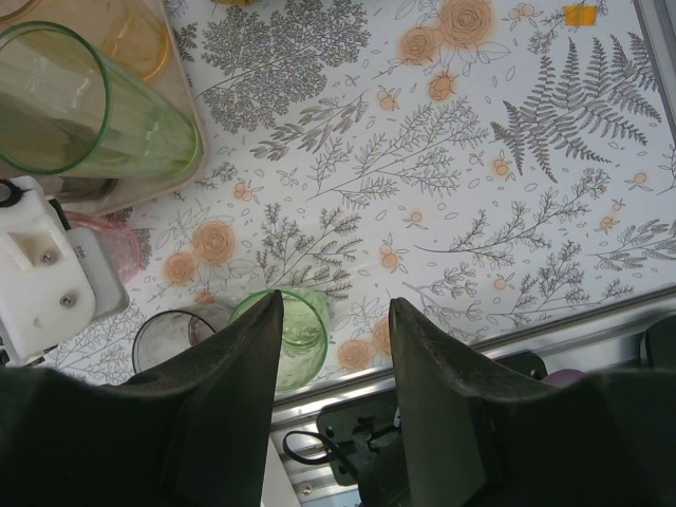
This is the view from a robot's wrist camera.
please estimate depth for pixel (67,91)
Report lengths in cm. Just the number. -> 28.3
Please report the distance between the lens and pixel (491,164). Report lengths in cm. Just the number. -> 33.8
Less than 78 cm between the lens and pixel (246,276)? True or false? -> true
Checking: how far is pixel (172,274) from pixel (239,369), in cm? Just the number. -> 32.1
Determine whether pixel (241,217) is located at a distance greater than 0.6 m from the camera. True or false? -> false
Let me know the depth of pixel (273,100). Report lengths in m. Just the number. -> 0.355
